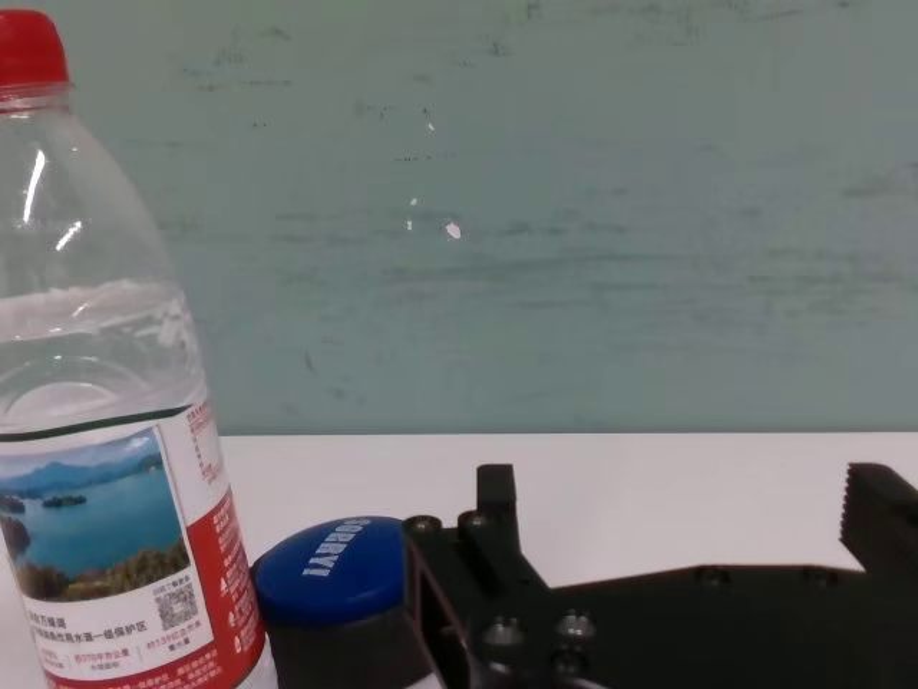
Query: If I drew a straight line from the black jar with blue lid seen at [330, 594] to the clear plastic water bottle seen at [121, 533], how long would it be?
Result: approximately 0.092 m
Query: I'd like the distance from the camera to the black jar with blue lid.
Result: approximately 0.299 m
